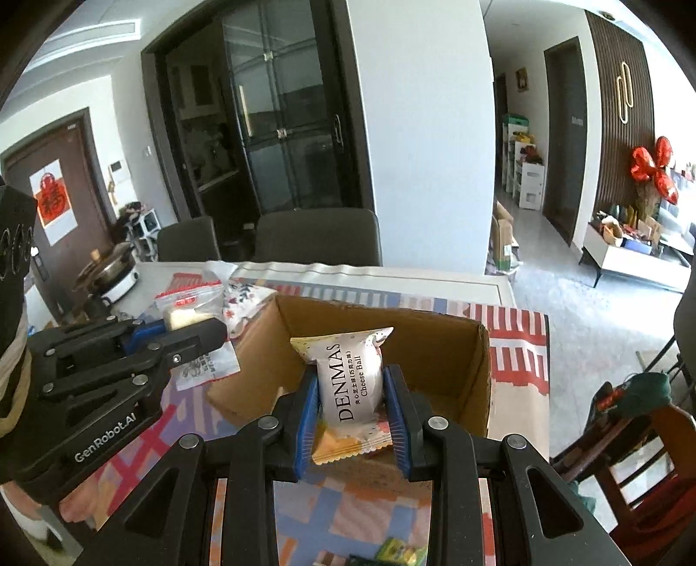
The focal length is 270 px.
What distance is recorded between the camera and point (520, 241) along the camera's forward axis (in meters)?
2.064

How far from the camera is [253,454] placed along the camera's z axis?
0.060m

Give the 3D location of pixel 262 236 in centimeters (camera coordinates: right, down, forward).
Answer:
(-25.6, -18.1, 72.4)

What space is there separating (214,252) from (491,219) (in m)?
1.293

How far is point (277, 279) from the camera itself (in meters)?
0.623

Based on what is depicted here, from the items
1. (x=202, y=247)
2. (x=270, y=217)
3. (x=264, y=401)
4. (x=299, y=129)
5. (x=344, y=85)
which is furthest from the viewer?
(x=299, y=129)

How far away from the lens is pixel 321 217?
0.668 m

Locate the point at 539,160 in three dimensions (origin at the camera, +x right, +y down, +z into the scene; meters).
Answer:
(2.286, -1.703, 2.342)

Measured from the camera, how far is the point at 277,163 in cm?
138.3

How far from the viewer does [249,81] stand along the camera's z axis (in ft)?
3.488

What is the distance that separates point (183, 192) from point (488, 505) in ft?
7.639

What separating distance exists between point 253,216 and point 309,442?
1797mm

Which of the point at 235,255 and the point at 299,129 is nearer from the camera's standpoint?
the point at 299,129

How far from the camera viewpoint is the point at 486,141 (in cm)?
92.6

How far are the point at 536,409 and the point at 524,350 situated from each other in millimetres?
108

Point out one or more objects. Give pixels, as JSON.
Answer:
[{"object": "open cardboard box", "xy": [383, 348]}]

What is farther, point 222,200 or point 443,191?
point 222,200

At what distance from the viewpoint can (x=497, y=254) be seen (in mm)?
1277
